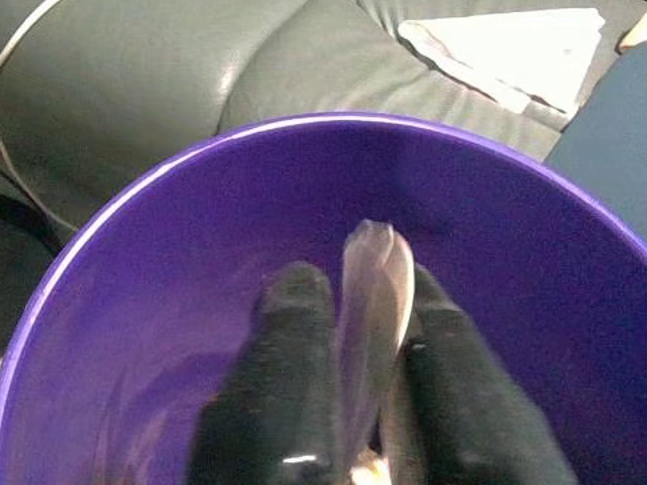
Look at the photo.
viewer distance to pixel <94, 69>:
20.2 in
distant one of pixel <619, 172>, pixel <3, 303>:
pixel <3, 303>
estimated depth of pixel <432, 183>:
11.3 in
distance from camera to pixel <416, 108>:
19.7 in
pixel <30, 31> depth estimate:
20.3 in
